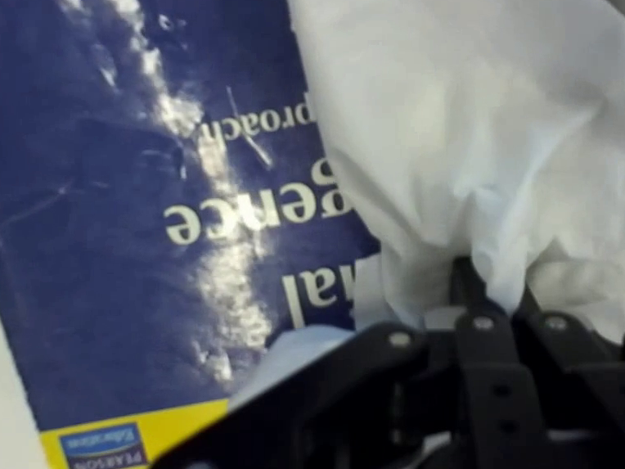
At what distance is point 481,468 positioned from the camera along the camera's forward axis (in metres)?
0.076

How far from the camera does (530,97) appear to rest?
15.2cm

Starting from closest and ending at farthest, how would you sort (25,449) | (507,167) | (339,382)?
1. (339,382)
2. (507,167)
3. (25,449)

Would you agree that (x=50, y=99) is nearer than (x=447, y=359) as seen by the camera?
No

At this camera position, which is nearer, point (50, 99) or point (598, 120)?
point (598, 120)

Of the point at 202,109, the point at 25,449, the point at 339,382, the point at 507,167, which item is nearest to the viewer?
the point at 339,382

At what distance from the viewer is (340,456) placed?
0.343 ft

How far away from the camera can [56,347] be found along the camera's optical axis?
0.637 feet

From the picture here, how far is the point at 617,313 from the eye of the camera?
147 millimetres

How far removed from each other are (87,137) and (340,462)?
121 mm

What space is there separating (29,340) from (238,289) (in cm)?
6.8

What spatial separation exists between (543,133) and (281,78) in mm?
72

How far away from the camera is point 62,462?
0.665 ft

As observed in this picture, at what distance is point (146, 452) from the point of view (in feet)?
0.649

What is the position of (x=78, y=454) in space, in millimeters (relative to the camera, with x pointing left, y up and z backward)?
(74, -71, -202)

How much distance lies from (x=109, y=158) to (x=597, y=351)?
5.47 inches

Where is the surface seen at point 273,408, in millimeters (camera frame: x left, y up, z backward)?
(6, -29, -101)

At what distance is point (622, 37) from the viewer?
0.149 meters

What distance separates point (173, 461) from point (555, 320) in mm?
81

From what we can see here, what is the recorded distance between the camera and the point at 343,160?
0.153 metres

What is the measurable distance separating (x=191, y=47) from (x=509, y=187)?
94 millimetres

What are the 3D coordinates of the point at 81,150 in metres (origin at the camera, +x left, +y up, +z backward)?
(0.066, 0.024, -0.180)

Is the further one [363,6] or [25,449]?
[25,449]
